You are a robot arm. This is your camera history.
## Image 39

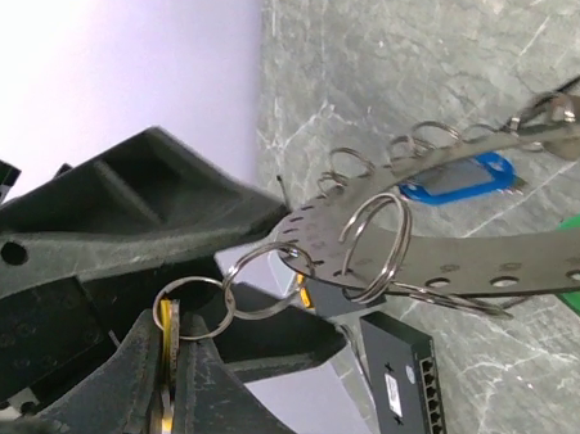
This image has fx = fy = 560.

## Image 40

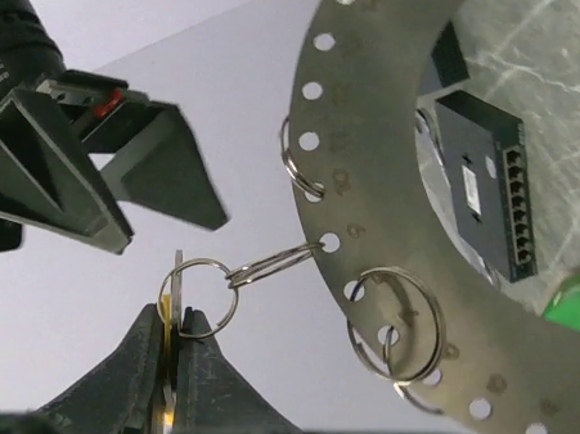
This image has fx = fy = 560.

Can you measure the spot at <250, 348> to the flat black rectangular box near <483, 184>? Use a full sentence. The direct distance between the spot at <250, 348> and the flat black rectangular box near <483, 184> works out to 33.5 centimetres.
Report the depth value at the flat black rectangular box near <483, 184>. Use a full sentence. The photo places the flat black rectangular box near <483, 184> at a depth of 52.3 centimetres.
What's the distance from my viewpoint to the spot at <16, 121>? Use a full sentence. As far as I can tell, the spot at <16, 121> is 23.3 centimetres from the camera.
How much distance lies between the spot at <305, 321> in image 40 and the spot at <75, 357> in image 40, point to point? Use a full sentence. As the crow flies, the spot at <305, 321> in image 40 to the spot at <75, 357> in image 40 is 31.0 centimetres.
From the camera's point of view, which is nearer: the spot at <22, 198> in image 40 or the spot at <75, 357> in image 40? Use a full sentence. Of the two, the spot at <22, 198> in image 40 and the spot at <75, 357> in image 40, the one nearest the camera is the spot at <22, 198> in image 40.
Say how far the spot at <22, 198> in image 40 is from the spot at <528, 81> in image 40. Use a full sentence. A straight line from the spot at <22, 198> in image 40 to the spot at <528, 81> in image 40 would be 36.9 centimetres long.
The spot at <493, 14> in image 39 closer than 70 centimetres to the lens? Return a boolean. True
